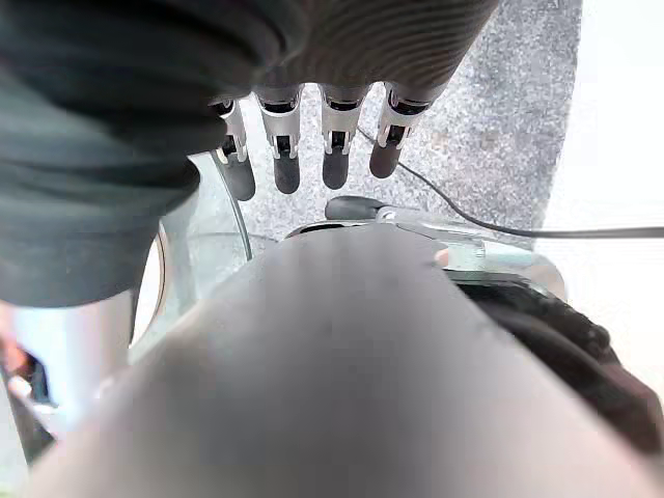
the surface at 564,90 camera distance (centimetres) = 60.6
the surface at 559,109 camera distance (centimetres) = 61.0
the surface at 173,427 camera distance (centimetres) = 8.1
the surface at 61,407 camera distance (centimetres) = 9.8
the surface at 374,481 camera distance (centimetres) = 7.0
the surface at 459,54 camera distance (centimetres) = 7.0
